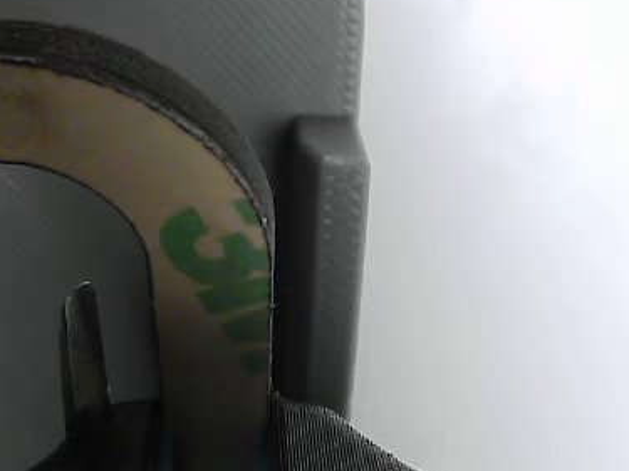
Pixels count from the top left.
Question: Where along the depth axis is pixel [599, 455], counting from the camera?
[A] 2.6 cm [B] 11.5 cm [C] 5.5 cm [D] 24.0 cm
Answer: D

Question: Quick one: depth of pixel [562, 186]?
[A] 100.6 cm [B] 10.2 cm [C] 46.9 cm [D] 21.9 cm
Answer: D

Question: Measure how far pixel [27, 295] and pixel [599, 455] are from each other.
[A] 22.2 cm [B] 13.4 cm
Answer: B

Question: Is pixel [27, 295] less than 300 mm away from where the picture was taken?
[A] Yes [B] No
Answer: A

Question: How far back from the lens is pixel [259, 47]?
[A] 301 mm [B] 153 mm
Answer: B

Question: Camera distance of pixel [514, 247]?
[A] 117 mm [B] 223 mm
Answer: B

